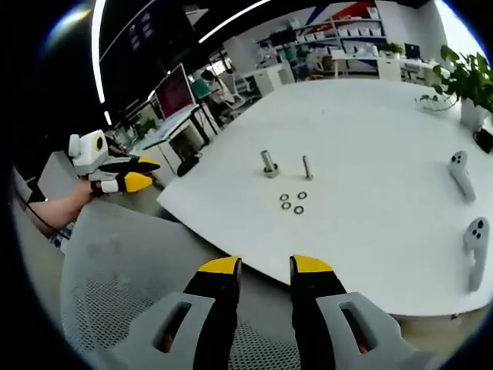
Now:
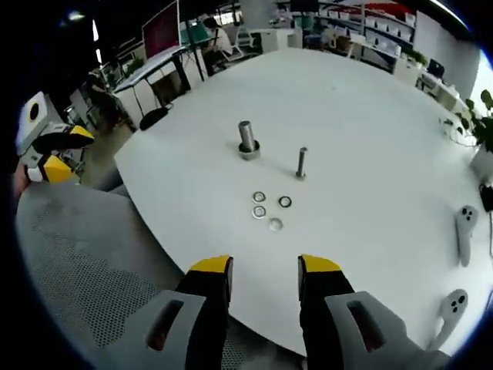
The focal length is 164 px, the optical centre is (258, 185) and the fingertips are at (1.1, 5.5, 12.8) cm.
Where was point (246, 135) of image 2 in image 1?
[267, 160]
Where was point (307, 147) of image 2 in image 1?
[308, 154]
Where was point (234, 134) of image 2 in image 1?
[258, 162]
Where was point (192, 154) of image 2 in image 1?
[229, 183]
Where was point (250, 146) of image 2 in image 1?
[271, 167]
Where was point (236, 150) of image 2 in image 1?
[261, 173]
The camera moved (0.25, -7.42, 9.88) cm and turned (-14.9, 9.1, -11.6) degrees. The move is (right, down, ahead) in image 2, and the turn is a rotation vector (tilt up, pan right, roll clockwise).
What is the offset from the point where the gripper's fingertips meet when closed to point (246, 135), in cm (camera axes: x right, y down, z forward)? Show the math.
Match in image 1: (267, 160)
Lens distortion: too large to triangulate
Depth: about 23.8 cm
Right of the camera: about -1.8 cm
Down from the camera: about -7.5 cm
Offset = (right, down, depth) - fingertips = (-1.8, -7.5, 23.8) - (1.1, 5.5, 12.8) = (-2.9, -13.0, 11.0) cm
Between the fingers? no
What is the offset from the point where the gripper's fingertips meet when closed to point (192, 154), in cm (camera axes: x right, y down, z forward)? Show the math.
Match in image 1: (229, 183)
Lens distortion: too large to triangulate
Depth: about 30.3 cm
Right of the camera: about -13.3 cm
Down from the camera: about -6.1 cm
Offset = (right, down, depth) - fingertips = (-13.3, -6.1, 30.3) - (1.1, 5.5, 12.8) = (-14.4, -11.6, 17.5) cm
Between the fingers? no
